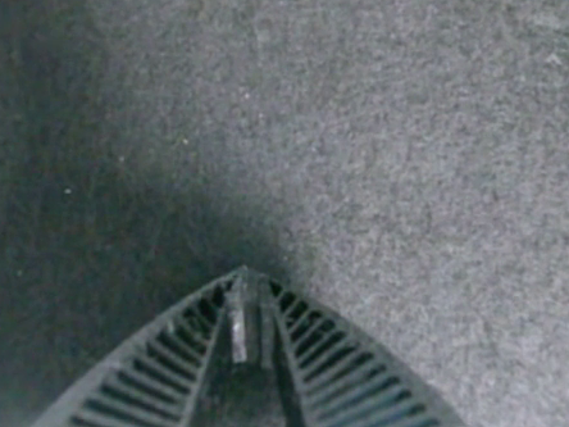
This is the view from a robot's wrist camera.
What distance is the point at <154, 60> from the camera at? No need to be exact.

13 centimetres

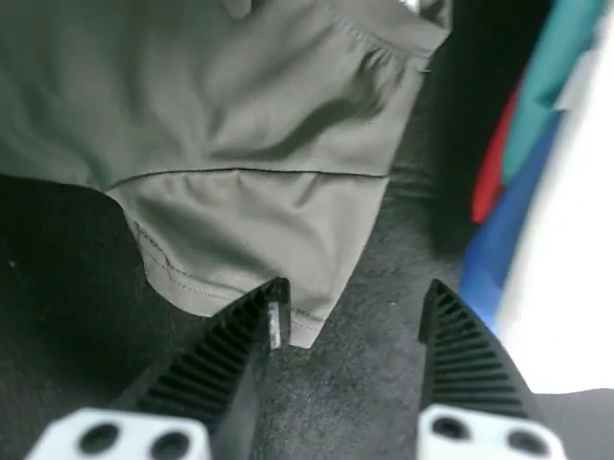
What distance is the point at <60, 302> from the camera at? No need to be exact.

25 centimetres

